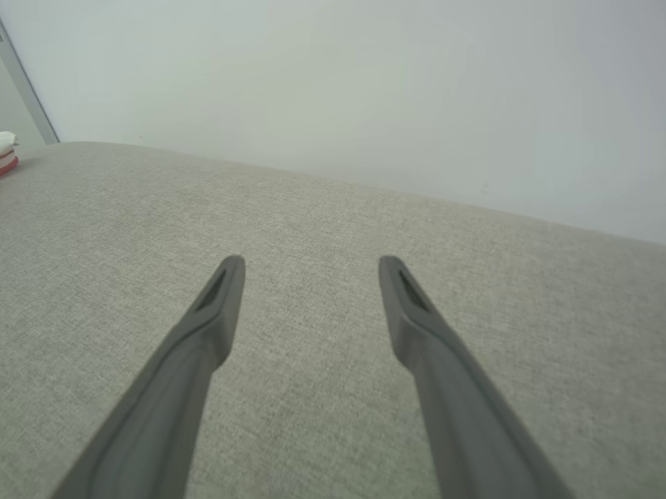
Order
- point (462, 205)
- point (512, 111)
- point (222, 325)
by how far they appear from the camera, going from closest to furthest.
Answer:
point (222, 325), point (462, 205), point (512, 111)

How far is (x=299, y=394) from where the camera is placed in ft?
0.485

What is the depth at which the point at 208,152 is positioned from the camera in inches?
23.05

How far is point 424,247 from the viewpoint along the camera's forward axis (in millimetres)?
231

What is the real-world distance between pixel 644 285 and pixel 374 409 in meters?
0.185

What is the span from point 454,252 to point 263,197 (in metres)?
0.163

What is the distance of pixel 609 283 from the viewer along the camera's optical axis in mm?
207

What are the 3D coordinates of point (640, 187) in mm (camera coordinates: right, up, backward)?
(320, 65, -361)

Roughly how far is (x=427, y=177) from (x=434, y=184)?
0.040 feet

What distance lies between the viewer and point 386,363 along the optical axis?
160mm

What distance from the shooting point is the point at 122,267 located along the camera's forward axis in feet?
0.701

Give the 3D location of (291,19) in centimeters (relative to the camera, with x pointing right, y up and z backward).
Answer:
(-5.2, 28.4, -40.6)

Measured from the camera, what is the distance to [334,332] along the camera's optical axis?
174 mm

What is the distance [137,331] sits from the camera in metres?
0.174

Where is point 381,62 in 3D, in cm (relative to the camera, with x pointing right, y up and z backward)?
(5.6, 21.9, -39.4)

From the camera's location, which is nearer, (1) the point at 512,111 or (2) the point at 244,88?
(1) the point at 512,111

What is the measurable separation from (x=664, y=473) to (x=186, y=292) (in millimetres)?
228

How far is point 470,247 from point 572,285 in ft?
0.200

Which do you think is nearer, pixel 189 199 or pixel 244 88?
pixel 189 199

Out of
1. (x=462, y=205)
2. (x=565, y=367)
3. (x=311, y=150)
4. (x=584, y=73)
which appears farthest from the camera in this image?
(x=311, y=150)

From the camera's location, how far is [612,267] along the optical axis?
0.722 feet
